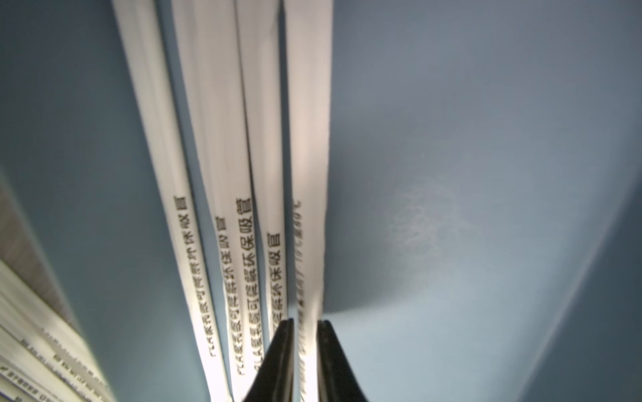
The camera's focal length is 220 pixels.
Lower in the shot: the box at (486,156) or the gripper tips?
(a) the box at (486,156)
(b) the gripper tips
(b)
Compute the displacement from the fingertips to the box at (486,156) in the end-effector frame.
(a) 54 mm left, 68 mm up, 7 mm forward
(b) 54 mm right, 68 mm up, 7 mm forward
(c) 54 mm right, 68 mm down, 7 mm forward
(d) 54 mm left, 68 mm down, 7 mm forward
(b)
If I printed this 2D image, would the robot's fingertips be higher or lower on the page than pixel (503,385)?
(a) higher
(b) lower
(a)
